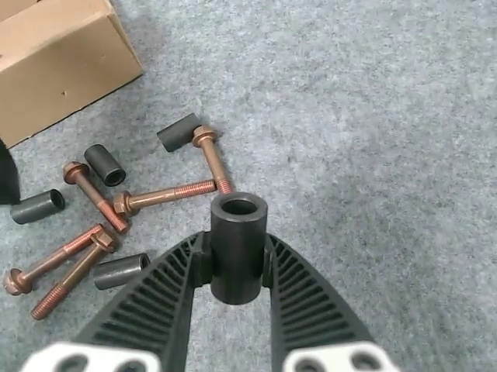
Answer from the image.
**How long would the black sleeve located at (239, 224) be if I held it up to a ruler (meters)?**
0.042

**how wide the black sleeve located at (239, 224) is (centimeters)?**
1.9

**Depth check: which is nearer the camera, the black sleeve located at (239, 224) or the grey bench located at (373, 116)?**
black sleeve

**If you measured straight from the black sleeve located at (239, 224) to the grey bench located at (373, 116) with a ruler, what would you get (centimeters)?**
19.5

